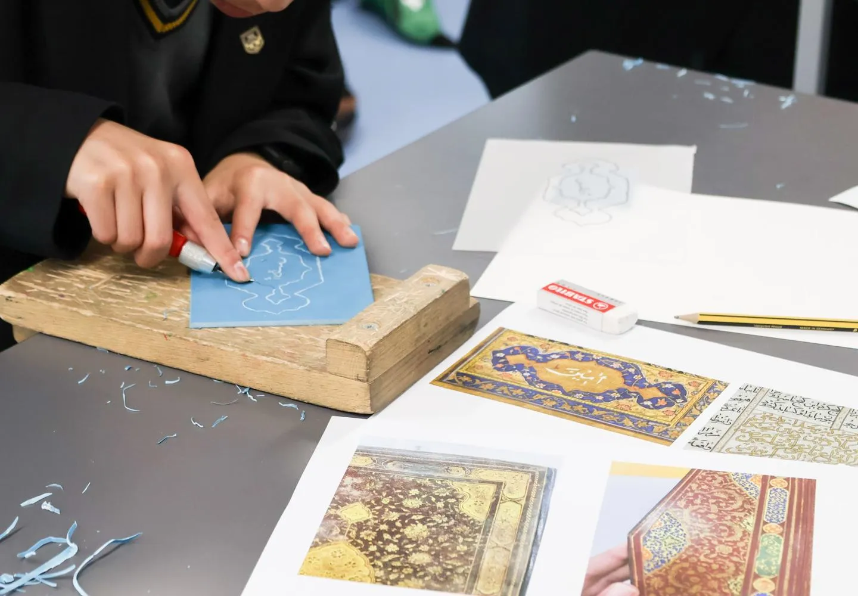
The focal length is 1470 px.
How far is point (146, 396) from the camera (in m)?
0.866
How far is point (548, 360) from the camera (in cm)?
88.3
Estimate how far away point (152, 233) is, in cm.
93.1
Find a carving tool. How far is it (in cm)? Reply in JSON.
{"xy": [189, 253], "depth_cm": 94.5}
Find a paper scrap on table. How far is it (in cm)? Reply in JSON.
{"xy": [561, 180], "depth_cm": 111.7}
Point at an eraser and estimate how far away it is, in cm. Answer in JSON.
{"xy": [587, 307], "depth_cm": 91.2}
